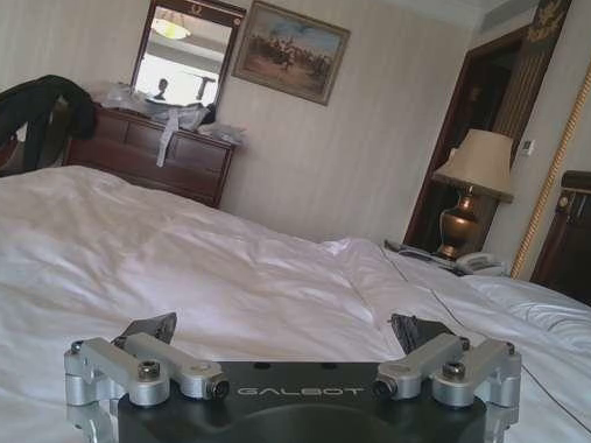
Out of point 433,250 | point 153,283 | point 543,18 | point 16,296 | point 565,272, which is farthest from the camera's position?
point 433,250

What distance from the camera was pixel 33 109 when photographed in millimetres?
2743

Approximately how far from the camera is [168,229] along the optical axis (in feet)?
4.14

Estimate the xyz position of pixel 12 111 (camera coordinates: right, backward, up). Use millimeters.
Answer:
(-1812, -2770, 707)

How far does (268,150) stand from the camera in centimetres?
375.3

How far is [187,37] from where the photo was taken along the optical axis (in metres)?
3.50

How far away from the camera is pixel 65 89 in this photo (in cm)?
288.3

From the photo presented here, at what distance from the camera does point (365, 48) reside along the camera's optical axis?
3.69 m

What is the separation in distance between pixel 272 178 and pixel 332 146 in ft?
1.86

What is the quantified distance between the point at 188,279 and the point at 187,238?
0.36 m

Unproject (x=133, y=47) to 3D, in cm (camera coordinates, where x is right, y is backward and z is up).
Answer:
(-128.6, -351.1, 138.7)

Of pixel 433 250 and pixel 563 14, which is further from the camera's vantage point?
pixel 433 250

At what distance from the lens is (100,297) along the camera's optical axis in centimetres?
68.8

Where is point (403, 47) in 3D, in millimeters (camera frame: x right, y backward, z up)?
(868, -3714, 1406)

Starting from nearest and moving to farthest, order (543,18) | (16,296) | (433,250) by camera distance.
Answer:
(16,296) → (543,18) → (433,250)

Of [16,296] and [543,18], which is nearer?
[16,296]

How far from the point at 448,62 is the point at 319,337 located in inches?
139.31

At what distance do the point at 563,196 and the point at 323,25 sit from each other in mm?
2321

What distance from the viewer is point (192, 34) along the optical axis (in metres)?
3.50

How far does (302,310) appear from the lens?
2.899 feet

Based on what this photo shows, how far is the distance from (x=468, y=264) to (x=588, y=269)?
51.4cm

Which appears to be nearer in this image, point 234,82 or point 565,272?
point 565,272

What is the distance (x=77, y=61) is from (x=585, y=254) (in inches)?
141.41
